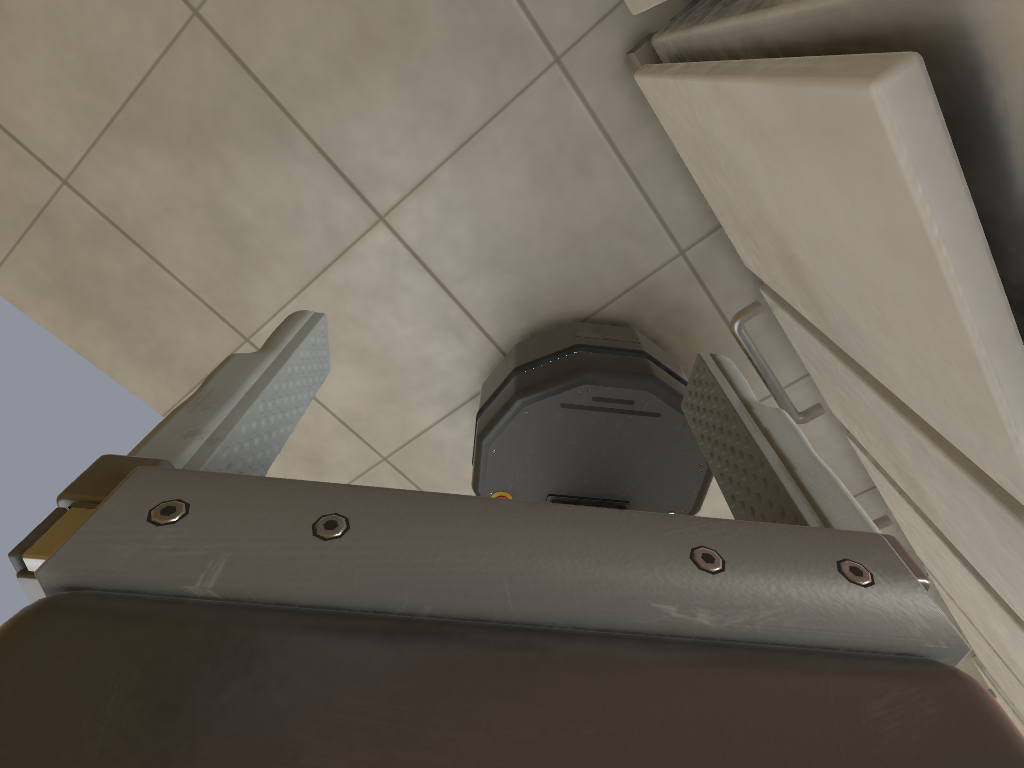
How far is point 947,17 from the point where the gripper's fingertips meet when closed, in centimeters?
32.4

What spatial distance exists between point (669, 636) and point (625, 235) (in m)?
1.125

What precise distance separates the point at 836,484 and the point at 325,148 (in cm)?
112.6

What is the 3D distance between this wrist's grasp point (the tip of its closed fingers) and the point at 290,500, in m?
0.099

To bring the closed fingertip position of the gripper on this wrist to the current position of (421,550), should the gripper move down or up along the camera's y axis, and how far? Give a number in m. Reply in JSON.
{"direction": "down", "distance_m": 0.028}

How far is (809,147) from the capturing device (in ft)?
1.305

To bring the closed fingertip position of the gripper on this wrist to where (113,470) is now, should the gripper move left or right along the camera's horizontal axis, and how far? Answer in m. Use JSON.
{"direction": "left", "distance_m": 0.065}

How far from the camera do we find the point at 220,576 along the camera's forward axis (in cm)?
6.1

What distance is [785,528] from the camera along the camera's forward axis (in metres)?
0.079

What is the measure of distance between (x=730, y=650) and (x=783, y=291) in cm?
88.7

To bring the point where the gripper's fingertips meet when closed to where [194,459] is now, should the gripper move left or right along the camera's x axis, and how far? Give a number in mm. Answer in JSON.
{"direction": "left", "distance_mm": 58}

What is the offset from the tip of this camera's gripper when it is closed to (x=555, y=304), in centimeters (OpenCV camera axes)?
(9.8, -17.2, 102.9)

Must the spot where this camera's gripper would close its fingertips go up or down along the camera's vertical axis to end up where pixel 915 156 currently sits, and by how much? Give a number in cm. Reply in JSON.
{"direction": "up", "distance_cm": 11.9}

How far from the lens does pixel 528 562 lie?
0.068 m

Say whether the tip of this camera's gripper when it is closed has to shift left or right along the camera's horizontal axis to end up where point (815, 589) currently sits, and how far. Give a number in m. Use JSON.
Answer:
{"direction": "right", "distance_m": 0.040}

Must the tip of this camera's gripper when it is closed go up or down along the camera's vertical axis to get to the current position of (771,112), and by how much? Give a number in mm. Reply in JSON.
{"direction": "up", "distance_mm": 209}

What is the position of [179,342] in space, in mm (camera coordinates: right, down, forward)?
(-784, -98, 1253)

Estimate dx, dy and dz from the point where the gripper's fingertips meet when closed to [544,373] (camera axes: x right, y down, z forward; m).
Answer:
(0.063, -0.014, 0.872)

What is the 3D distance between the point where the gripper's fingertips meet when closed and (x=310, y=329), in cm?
5.9

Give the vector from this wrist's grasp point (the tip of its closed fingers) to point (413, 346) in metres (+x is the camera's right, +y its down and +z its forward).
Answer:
(-0.232, -0.081, 1.087)
